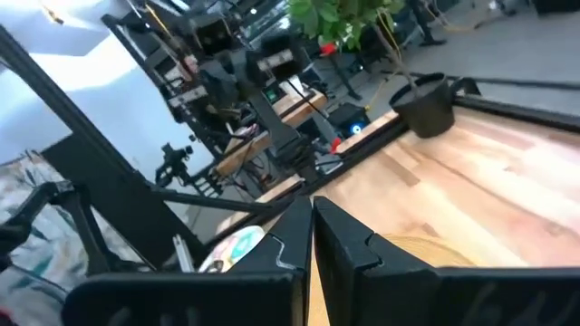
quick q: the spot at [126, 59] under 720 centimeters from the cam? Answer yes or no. yes
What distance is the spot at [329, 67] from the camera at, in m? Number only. 4.85
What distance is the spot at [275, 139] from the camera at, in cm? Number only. 69
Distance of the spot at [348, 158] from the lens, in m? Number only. 0.73
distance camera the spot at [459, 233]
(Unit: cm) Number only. 38
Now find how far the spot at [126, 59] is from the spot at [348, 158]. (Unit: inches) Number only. 139
